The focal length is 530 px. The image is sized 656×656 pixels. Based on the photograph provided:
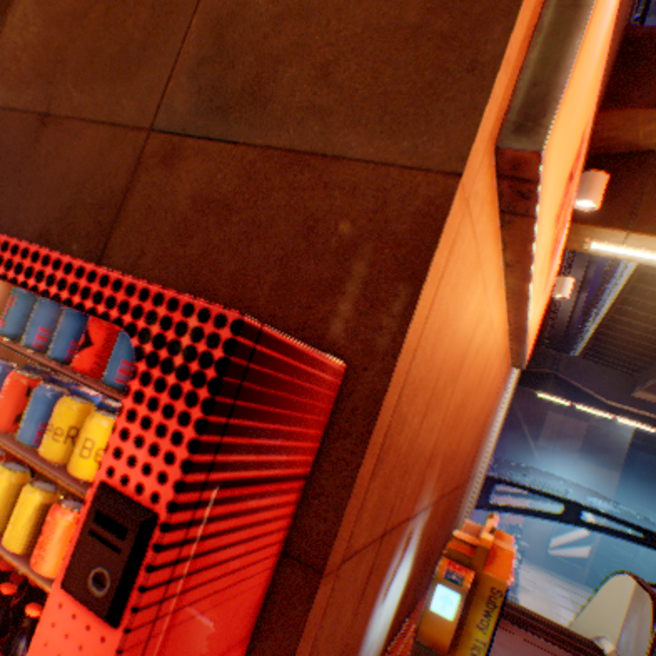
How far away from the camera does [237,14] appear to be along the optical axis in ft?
8.17

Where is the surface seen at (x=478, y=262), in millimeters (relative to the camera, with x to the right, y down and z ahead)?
(762, -343, 2933)

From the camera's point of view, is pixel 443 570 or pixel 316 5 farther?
pixel 443 570

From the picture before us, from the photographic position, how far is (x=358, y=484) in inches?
76.9

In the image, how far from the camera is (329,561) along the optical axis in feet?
6.25

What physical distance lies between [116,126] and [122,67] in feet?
1.12

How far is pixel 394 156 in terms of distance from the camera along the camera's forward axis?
2.10m

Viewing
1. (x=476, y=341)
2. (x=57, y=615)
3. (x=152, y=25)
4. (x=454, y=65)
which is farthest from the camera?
(x=476, y=341)

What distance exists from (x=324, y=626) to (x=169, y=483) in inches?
51.9

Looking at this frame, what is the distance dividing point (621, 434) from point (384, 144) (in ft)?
165

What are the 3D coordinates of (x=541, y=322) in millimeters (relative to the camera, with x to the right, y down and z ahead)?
(12445, -324, 34011)

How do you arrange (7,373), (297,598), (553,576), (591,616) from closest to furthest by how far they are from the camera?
(7,373)
(297,598)
(591,616)
(553,576)

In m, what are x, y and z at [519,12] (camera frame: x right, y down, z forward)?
(0.69, -1.17, 2.08)

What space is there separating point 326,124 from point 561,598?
138 ft

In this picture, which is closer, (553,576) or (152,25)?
(152,25)

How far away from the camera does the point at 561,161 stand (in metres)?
3.29

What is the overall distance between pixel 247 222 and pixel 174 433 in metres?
1.25

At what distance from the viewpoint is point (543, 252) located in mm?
4334

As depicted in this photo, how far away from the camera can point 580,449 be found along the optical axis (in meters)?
46.8

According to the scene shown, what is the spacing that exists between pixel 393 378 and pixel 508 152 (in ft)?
3.54

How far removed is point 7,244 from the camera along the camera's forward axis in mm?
1505

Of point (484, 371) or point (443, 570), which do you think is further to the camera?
point (484, 371)

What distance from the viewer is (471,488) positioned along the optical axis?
9.40m
